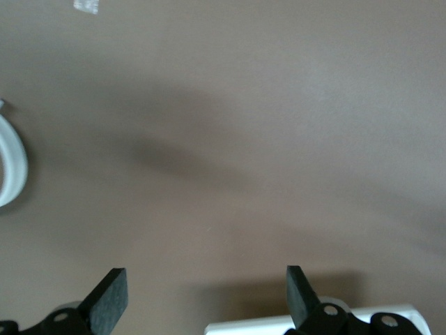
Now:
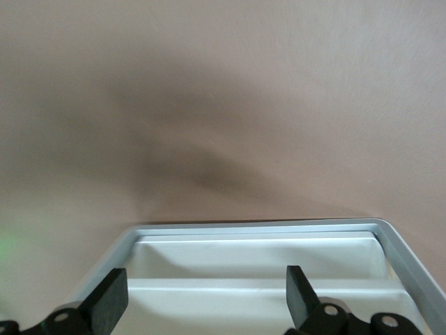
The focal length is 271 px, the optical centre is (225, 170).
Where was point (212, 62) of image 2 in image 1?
[277, 272]
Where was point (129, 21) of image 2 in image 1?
[226, 253]
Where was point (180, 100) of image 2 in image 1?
[255, 292]
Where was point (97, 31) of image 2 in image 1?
[204, 257]
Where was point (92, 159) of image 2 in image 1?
[186, 325]
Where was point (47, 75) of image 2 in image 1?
[162, 279]
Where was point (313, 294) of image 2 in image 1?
on the gripper
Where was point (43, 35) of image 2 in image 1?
[165, 258]
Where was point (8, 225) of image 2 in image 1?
out of view
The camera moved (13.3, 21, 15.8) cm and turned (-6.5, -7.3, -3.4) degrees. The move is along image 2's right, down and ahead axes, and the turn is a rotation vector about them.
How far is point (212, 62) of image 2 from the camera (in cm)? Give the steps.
Same point in image 1: (277, 272)
Lens distortion: small
With the camera's turn undone = (277, 272) rotated by (6.5, 7.3, 3.4) degrees = (306, 245)
Shift in y = 245 - 62 = 183 px
Pixels from centre = 245 - 170 = 75 px
Depth = (focal length * move down - pixels from centre * move ahead) / shift = (271 * 21 - 75 * 15.8) / 183 = (5691 - 1185) / 183 = 4506 / 183 = 24.6 cm
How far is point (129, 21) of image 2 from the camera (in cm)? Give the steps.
Same point in image 1: (226, 253)
Lens distortion: small
With the camera's turn undone = (226, 253) rotated by (6.5, 7.3, 3.4) degrees = (256, 222)
Shift in y = 222 - 21 = 201 px
Pixels from centre = 222 - 170 = 52 px
Depth = (focal length * move down - pixels from centre * move ahead) / shift = (271 * 21 - 52 * 15.8) / 201 = (5691 - 821.6) / 201 = 4869.4 / 201 = 24.2 cm
